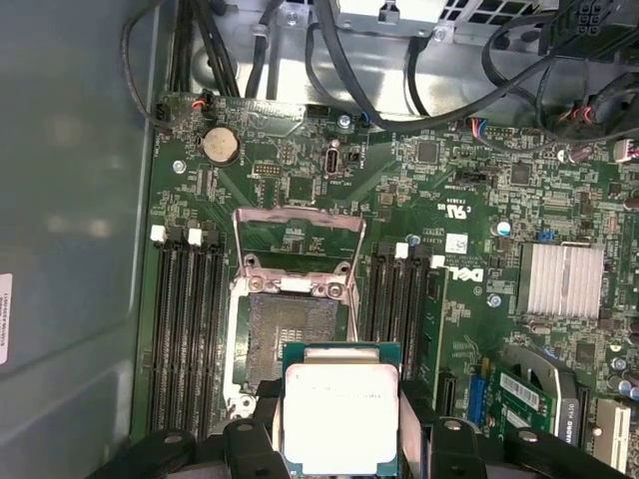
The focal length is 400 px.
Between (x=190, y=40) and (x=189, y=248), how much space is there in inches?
5.34

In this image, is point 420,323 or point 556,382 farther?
point 420,323

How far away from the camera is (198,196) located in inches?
9.36

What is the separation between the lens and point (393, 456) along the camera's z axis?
14.6 cm

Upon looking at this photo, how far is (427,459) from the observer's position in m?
0.098

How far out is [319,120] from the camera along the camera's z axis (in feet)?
0.787

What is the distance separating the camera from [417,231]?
243mm

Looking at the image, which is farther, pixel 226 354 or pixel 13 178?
pixel 226 354

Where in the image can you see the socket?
(291,330)

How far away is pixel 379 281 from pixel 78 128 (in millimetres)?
172

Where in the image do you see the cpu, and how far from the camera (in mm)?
(341, 413), 143 mm

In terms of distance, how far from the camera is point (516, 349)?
209mm

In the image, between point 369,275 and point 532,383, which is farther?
point 369,275

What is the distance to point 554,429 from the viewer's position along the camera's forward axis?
6.80 inches

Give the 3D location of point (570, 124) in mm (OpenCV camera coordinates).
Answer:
(153, -73, 238)

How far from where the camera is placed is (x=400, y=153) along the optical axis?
0.242 metres

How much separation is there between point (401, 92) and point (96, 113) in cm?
17.7

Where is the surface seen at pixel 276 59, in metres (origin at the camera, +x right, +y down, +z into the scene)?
(-0.028, -0.119, 0.253)

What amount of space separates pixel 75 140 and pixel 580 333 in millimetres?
297
